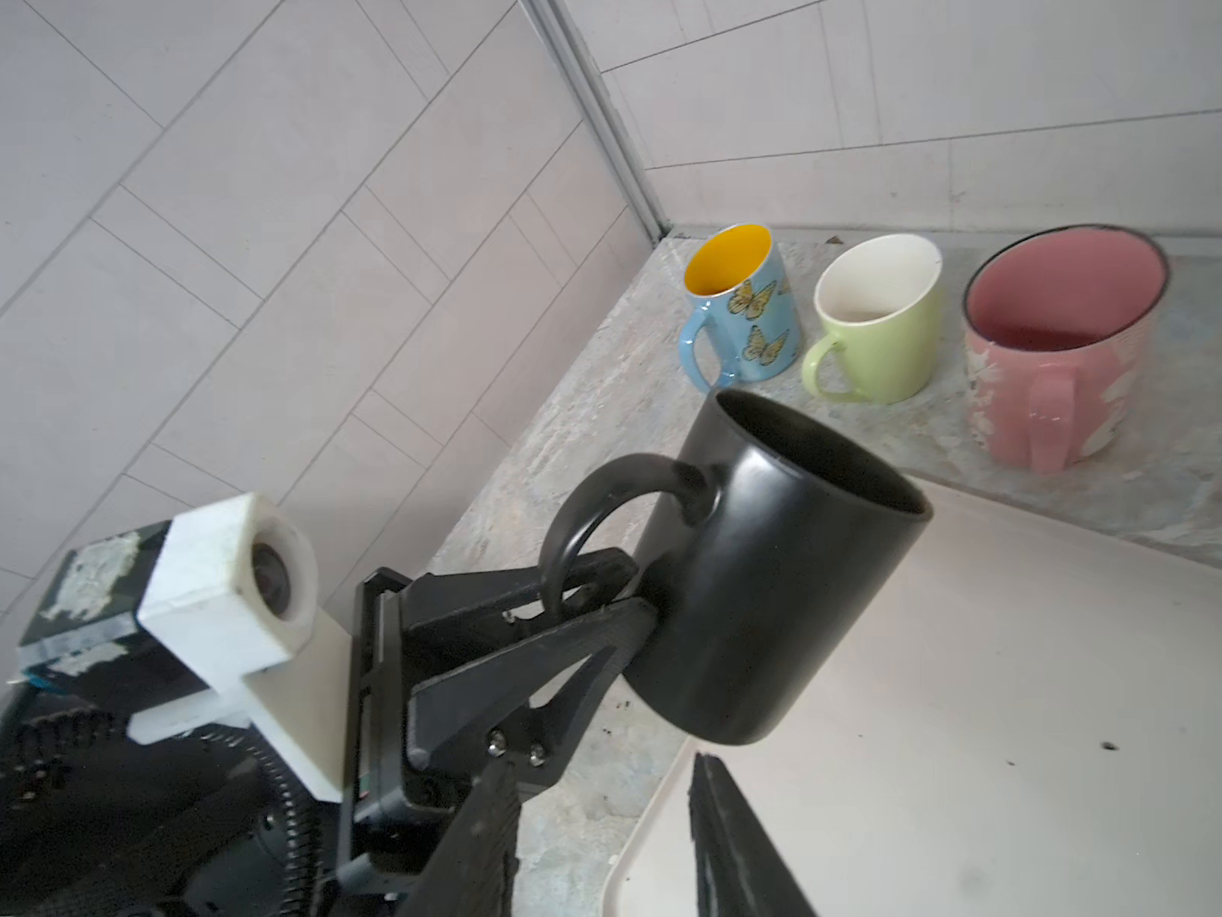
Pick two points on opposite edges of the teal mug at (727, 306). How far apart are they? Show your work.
Real size: about 9.0 cm
Edge pixels: (692, 314), (791, 294)
Size in the image = sqrt((791 - 692)^2 + (314 - 294)^2) = 101 px
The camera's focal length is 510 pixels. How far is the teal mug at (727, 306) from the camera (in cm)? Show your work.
Depth = focal length * real size / size in the image = 510 * 9.0 / 101 = 45.4 cm
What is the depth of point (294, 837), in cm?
15.8
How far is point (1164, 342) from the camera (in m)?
0.353
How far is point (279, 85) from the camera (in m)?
0.494
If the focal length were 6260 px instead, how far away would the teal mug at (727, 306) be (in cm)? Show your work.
Depth = focal length * real size / size in the image = 6260 * 9.0 / 101 = 557.8 cm
